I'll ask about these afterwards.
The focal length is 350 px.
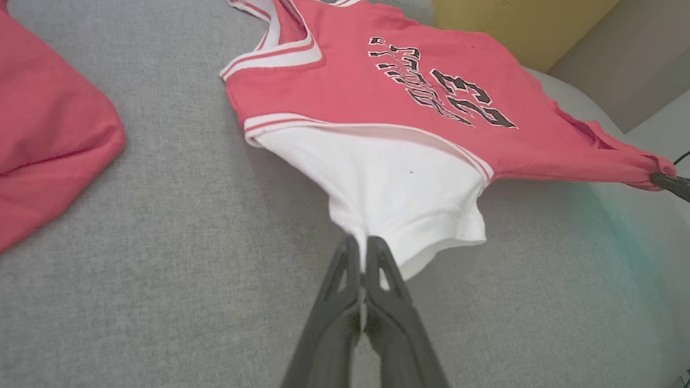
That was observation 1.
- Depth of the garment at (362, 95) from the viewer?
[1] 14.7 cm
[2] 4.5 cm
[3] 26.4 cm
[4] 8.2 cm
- 3
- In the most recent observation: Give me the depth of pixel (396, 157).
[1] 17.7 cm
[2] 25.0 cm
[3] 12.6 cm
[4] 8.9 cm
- 1
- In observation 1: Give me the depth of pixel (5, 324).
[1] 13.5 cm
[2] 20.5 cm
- 1
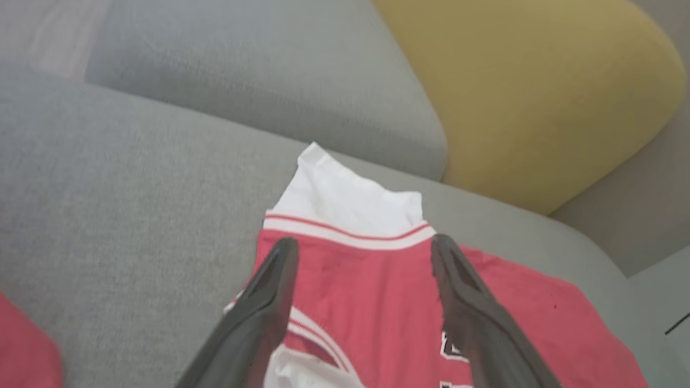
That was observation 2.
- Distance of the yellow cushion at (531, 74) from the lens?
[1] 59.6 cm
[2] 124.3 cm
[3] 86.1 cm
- 1
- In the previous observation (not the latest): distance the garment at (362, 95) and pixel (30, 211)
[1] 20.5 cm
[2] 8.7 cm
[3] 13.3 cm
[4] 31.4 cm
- 1
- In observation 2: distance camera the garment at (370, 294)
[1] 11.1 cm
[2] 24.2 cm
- 2
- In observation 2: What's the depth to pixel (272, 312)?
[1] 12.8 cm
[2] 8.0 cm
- 2
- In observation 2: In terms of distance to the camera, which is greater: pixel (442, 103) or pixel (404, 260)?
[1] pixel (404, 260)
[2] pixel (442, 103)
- 2
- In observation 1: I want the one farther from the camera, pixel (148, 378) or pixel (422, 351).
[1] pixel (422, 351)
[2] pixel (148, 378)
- 2
